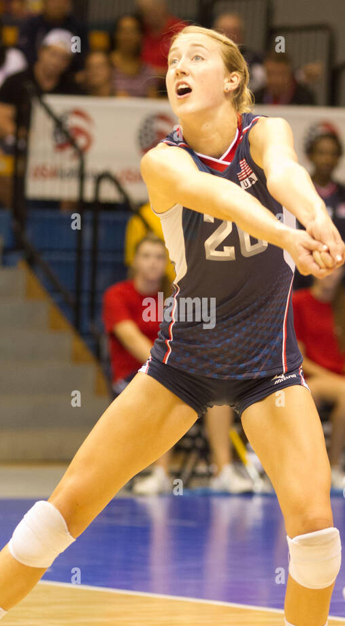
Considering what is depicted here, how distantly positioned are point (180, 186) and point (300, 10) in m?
12.7

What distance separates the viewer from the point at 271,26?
15.0 metres

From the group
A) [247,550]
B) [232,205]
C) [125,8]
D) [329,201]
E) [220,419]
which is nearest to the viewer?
[232,205]

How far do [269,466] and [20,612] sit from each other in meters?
2.24

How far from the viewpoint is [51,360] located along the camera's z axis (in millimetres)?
12093

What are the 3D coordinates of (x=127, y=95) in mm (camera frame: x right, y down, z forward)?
(-403, -1954, 12912)

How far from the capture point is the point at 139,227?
10.9 metres

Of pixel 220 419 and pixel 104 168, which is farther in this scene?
pixel 104 168

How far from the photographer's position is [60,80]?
12306mm

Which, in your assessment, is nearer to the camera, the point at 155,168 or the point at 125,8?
the point at 155,168

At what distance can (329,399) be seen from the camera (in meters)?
10.5

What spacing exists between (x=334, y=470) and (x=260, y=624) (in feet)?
16.4

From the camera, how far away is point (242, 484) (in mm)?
9921

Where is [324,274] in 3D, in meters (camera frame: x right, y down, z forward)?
(0.33, -0.08, 3.11)

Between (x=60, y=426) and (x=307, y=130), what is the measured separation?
3372 mm

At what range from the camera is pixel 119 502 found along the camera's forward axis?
31.0 feet

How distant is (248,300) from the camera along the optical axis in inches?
154

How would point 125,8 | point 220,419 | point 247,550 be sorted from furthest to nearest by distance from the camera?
point 125,8, point 220,419, point 247,550

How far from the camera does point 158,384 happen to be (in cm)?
390

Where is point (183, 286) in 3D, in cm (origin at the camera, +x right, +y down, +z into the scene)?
(3, -7, 399)

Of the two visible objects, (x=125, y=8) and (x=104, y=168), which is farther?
(x=125, y=8)

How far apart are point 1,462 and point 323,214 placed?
8.37 m

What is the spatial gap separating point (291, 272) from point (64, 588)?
2784 millimetres
